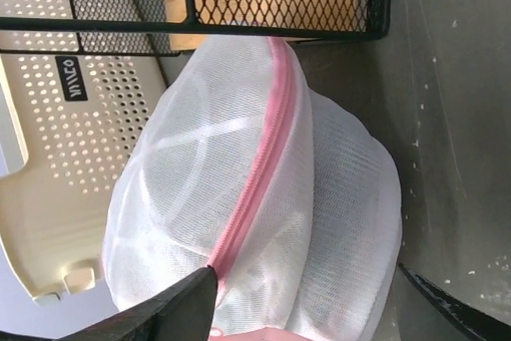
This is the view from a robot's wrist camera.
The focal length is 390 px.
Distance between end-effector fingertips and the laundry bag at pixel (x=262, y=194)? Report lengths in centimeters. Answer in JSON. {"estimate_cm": 3.5}
